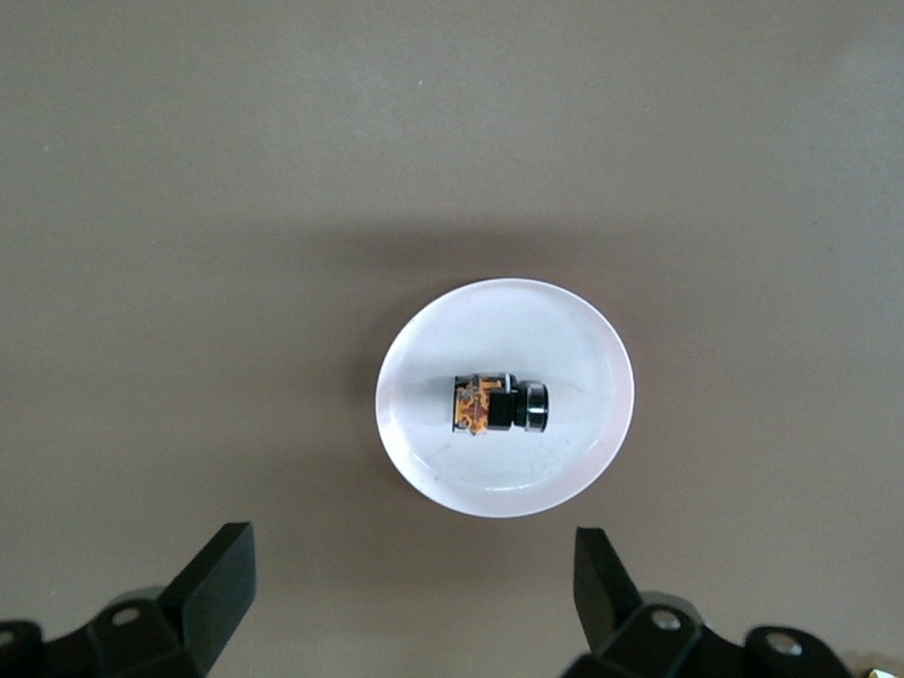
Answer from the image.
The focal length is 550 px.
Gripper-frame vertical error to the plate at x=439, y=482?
down 77 mm

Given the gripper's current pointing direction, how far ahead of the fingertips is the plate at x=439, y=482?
246 mm

